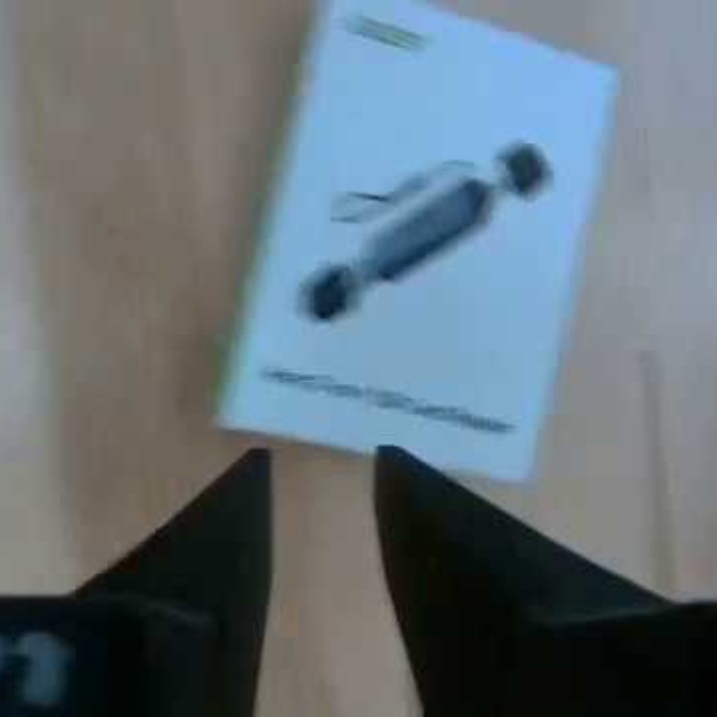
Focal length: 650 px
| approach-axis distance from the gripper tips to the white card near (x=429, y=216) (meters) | 0.079 |
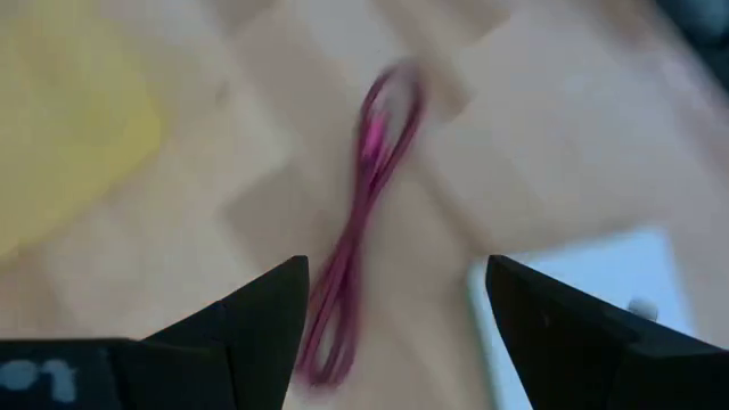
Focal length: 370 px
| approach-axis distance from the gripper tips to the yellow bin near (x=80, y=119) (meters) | 0.099 |
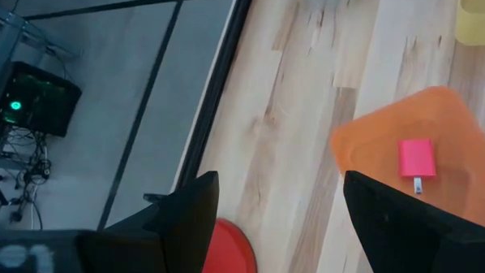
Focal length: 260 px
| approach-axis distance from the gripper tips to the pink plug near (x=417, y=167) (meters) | 0.148 |
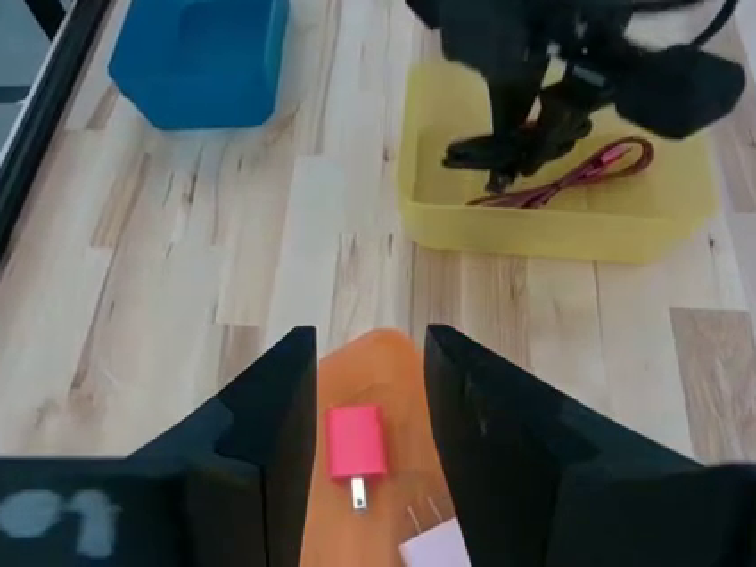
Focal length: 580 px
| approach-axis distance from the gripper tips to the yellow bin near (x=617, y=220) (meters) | 0.230 |
